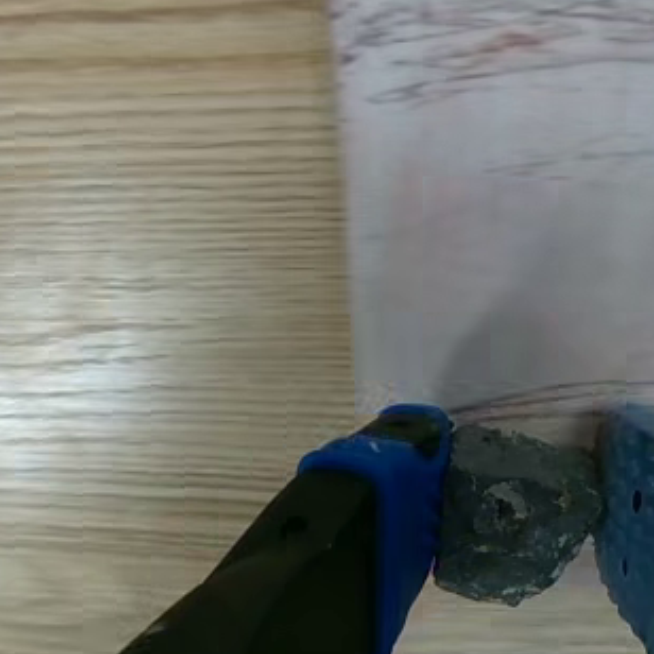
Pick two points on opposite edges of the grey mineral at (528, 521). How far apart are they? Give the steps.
Physical size ≈ 2.3 cm
Edge pixels: (443, 506), (592, 533)
Size in the image = √((592 - 443)² + (533 - 506)²) = 151 px
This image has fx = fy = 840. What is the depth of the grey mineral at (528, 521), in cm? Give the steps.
Depth = focal length · physical size / size in the image = 840 · 2.3 / 151 = 12.8 cm
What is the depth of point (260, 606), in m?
0.083
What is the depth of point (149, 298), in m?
0.128
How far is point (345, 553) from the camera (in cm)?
9.9
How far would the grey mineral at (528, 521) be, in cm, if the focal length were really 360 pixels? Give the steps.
Depth = focal length · physical size / size in the image = 360 · 2.3 / 151 = 5.5 cm
